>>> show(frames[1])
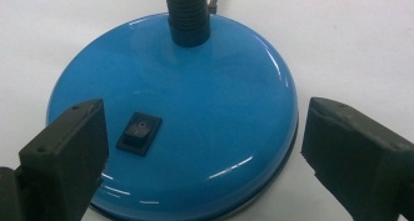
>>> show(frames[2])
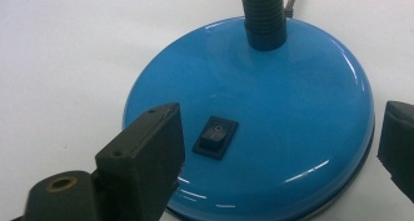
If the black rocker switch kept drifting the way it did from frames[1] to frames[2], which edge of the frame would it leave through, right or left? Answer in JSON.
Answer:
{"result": "right"}
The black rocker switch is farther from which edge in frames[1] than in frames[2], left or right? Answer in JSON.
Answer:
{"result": "right"}
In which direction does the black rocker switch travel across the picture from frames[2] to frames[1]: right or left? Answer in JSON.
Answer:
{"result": "left"}
